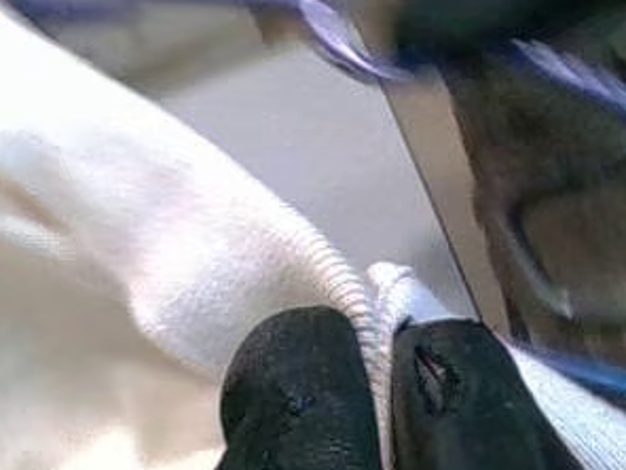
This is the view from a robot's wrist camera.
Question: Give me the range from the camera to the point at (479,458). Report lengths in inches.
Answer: About 2.6 inches.

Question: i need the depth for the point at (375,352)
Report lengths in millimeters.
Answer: About 90 millimeters.

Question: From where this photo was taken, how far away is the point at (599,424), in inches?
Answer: About 3.7 inches.

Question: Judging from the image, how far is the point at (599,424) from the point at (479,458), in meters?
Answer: About 0.034 meters.

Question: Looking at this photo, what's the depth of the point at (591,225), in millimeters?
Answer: About 796 millimeters.

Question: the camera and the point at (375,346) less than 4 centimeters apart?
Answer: No.

